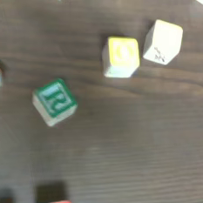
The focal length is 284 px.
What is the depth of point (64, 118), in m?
0.281
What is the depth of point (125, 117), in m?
0.298
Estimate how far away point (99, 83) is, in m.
0.301
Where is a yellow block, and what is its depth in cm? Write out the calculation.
Location: (122, 56)
Edges: (121, 36), (121, 77)
Size in the image = 77 − 36 = 41 px
True size ≈ 4.1 cm
Depth = focal length × true size ÷ size in the image = 284 × 4.1 ÷ 41 = 28.4 cm
